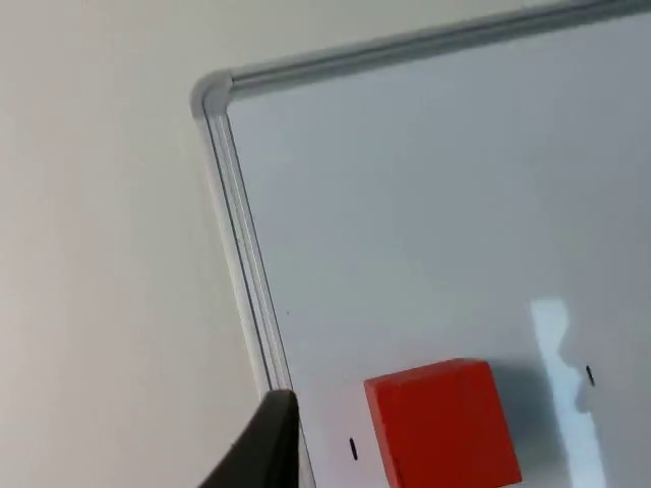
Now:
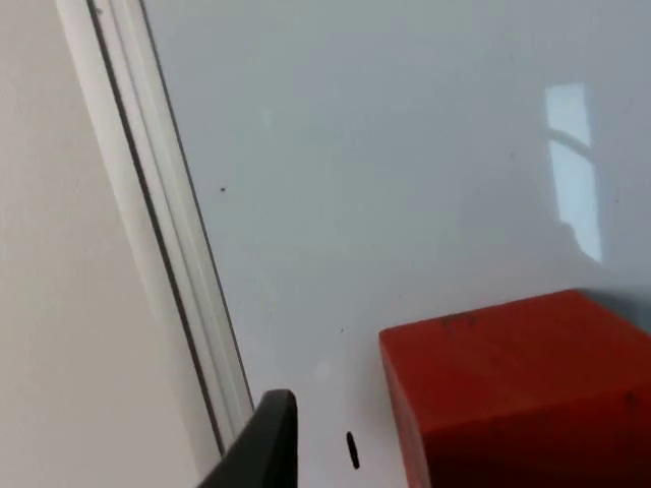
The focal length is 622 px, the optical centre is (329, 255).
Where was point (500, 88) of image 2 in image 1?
[420, 267]
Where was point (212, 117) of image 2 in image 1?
[282, 284]
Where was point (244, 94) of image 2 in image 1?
[297, 272]
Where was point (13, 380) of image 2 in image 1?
[176, 421]
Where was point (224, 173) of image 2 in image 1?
[287, 310]
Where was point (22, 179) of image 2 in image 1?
[192, 315]
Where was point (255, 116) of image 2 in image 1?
[303, 282]
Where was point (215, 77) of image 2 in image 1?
[284, 266]
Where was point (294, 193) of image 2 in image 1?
[321, 319]
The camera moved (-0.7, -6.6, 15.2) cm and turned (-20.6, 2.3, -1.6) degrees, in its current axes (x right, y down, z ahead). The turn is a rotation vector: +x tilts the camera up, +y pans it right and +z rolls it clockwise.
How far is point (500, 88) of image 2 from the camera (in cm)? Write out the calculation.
Same point in image 1: (420, 267)
Lens distortion: small
Without the rotation = (420, 267) rotated by (20.6, -2.3, 1.6) degrees = (402, 38)
Parallax in x = 402 - 500 = -98 px
Pixels from centre = 402 - 329 = 73 px
Depth = (focal length · move right - pixels from centre · move ahead) / parallax = (622 · (-0.7) - 73 · 15.2) / (-98) = (-435.4 - 1109.6) / (-98) = -1545 / (-98) = 15.8 cm
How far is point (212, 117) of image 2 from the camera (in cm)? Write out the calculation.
Same point in image 1: (282, 284)
Lens distortion: small
Without the rotation = (282, 284) rotated by (20.6, -2.3, 1.6) degrees = (256, 52)
Parallax in y = 52 - 117 = -65 px
Pixels from centre = 52 - 255 = -203 px
Depth = (focal length · move down - pixels from centre · move ahead) / parallax = (622 · (-6.6) - (-203) · 15.2) / (-65) = (-4105.2 - (-3085.6)) / (-65) = -1019.6 / (-65) = 15.7 cm
